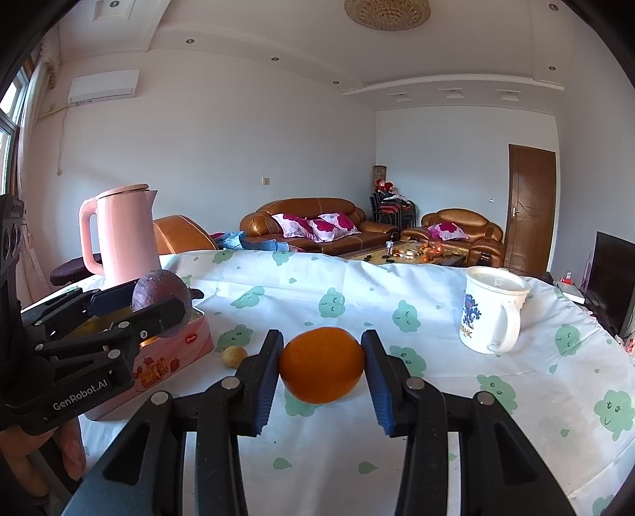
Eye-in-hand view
Prompt: Depth of pixel [291, 107] minus depth of pixel [284, 249] in m? Roughly is fine.
Response: 1.2 meters

Prompt: Depth of pixel [326, 170] minus depth of pixel [183, 347] in m? Roughly is fine.
Response: 3.4 meters

Prompt: Depth of pixel [517, 189] minus depth of pixel [166, 152] in m? Roughly is fine.
Response: 0.9 meters

Prompt: So how far away from us is pixel [285, 205] in this picture in m? Roughly is fine.
Response: 2.9 meters

Prompt: Report the point-to-point distance between pixel [183, 347] and pixel [166, 152]. In m, please. Roughly is fine.
Response: 2.6 meters

